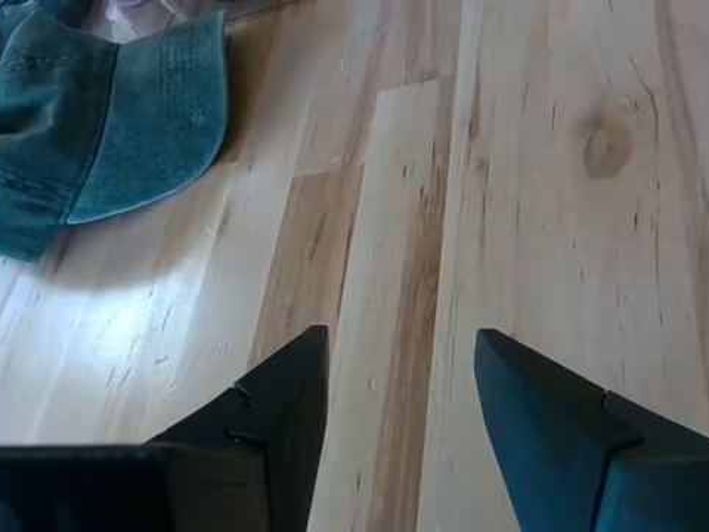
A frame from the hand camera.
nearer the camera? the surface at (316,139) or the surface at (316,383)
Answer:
The surface at (316,383).
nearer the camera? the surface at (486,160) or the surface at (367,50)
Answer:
The surface at (486,160).
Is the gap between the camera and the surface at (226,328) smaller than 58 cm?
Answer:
Yes.
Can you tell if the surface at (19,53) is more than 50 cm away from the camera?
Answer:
No.
